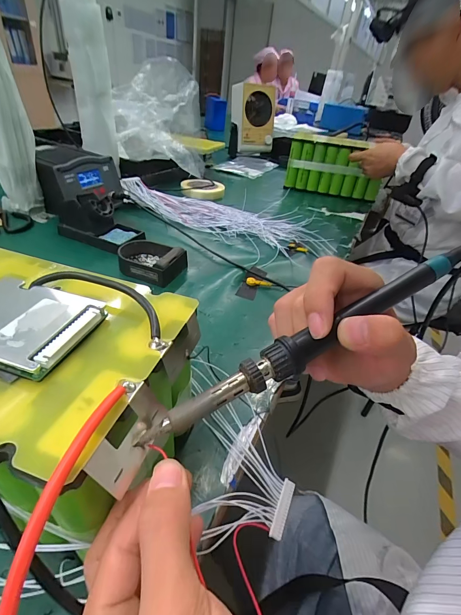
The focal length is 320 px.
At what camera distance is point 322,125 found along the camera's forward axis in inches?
94.61

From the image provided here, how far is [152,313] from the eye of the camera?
0.204 metres

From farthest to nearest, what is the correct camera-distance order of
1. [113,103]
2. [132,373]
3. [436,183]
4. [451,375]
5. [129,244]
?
[113,103] → [436,183] → [129,244] → [451,375] → [132,373]

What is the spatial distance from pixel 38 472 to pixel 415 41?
3.683 feet

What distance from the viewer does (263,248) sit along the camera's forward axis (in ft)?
2.001

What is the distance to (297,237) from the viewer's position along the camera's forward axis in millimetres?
655

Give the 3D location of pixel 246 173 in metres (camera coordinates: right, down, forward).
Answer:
(0.055, -0.464, 1.098)

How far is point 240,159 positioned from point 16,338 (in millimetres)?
1207

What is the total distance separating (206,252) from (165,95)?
49.8 centimetres

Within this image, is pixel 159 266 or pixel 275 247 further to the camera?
pixel 275 247

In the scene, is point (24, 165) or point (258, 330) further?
point (24, 165)

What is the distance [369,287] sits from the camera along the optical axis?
0.648ft

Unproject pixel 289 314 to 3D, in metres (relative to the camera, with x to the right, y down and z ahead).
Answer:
(0.037, 0.004, 0.201)

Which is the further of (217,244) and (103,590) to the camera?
(217,244)

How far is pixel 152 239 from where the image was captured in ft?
2.143

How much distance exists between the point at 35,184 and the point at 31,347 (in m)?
0.603

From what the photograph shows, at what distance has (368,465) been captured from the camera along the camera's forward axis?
39.95 inches

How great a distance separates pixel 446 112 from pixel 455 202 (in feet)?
1.225

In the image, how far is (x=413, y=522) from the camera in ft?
3.080

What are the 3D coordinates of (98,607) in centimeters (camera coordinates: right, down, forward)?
(-5.3, 12.1, 12.8)

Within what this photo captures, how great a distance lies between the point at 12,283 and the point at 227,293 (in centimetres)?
30.8

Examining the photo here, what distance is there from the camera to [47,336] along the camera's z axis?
0.176 meters

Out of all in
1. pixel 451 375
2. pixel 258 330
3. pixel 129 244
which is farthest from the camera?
pixel 129 244
